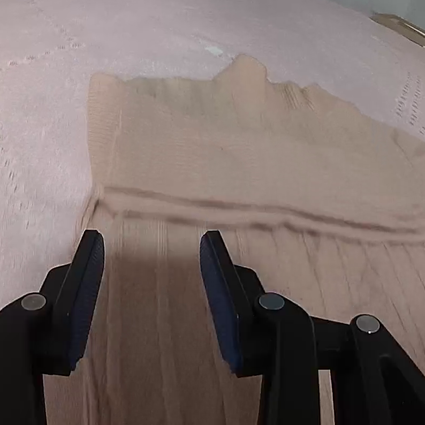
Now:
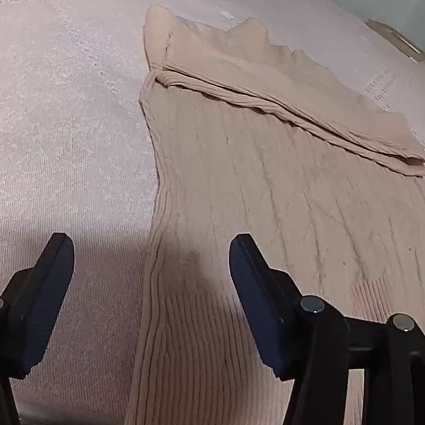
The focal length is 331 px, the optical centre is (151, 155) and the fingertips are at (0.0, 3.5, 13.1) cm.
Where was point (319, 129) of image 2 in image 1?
[351, 229]
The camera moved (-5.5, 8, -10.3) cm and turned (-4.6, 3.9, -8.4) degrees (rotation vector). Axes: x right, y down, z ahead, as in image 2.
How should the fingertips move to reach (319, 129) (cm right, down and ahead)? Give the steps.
In image 1: (351, 229)
Lens distortion: too large to triangulate
Depth ≈ 30.7 cm
Right of the camera ≈ 17.2 cm
Down from the camera ≈ -2.7 cm
Offset = (right, down, depth) − fingertips = (17.2, -2.7, 30.7) − (0.0, 3.5, 13.1) = (17.2, -6.2, 17.6) cm
If I closed now, would that point be between the fingertips? no
